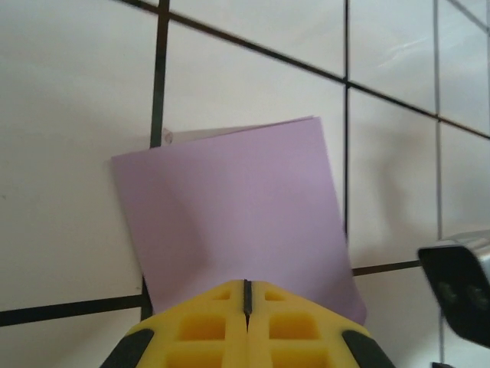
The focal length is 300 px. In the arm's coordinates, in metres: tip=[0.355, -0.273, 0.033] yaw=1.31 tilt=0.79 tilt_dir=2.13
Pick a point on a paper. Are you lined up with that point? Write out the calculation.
Paper: pixel (230, 215)
Spot straight below the gripper: (212, 281)
Gap right in the image ≈ 0.007 m
Gap up in the image ≈ 0.025 m
Image right, in the arm's axes = (cos(yaw), sin(yaw)) = (cos(1.31), sin(1.31)) = (0.258, 0.966)
Image up, in the arm's axes = (-sin(yaw), cos(yaw)) = (-0.966, 0.258)
Move = gap right × image right + gap up × image up = 0.007 × (0.258, 0.966) + 0.025 × (-0.966, 0.258) = (-0.022, 0.013) m
Target = tip + move = (0.355, -0.273) + (-0.022, 0.013) = (0.333, -0.260) m
Distance to move = √((-0.022)² + 0.013²) = 0.026 m
Lined up (within 0.02 m)? 0.026 ≥ 0.02, so no
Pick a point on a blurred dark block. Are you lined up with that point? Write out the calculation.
Blurred dark block: pixel (459, 291)
Spot straight below the gripper: (212, 281)
Gap right in the image ≈ 0.091 m
Gap up in the image ≈ -0.007 m
Image right, in the arm's axes = (cos(yaw), sin(yaw)) = (cos(1.31), sin(1.31)) = (0.258, 0.966)
Image up, in the arm's axes = (-sin(yaw), cos(yaw)) = (-0.966, 0.258)
Move = gap right × image right + gap up × image up = 0.091 × (0.258, 0.966) + (-0.007) × (-0.966, 0.258) = (0.030, 0.086) m
Target = tip + move = (0.355, -0.273) + (0.030, 0.086) = (0.385, -0.187) m
Distance to move = √(0.030² + 0.086²) = 0.091 m
Lined up (within 0.02 m)? 0.091 ≥ 0.02, so no
